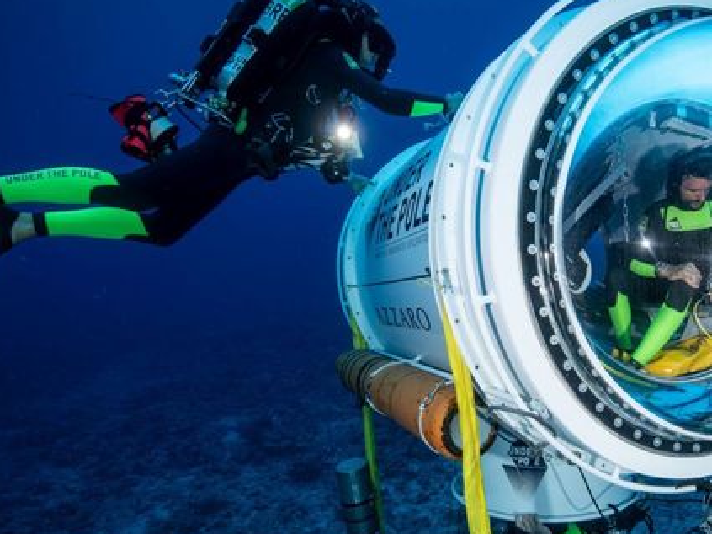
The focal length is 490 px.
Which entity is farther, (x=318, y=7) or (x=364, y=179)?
(x=364, y=179)

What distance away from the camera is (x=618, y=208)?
9.15 ft

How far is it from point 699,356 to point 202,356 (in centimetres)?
1594

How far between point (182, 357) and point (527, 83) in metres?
16.8

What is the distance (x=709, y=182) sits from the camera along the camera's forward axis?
2.46 metres

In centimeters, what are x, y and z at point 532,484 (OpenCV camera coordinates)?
(84, 103, 227)

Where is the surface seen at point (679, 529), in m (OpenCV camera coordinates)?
(3.23, 2.62, 4.59)

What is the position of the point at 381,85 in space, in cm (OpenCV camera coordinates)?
(17, -117, 318)

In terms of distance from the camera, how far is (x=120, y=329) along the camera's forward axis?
85.6 feet

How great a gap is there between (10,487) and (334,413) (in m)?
5.03

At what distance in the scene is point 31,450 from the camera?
32.1 ft

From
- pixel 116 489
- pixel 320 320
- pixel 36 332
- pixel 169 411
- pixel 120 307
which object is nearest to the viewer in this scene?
pixel 116 489

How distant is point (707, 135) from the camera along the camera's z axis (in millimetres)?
2519

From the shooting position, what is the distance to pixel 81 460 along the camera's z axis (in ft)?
29.4

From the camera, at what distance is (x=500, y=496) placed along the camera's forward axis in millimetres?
2348

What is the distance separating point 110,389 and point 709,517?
14.4 metres

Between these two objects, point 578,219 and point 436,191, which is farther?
point 578,219

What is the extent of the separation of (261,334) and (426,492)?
13.8 m

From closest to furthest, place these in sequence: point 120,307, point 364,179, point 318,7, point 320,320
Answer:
point 318,7 → point 364,179 → point 320,320 → point 120,307

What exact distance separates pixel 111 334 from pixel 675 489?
26096 mm

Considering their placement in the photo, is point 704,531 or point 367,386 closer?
point 704,531

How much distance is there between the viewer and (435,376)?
2.27 metres

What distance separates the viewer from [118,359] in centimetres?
1823
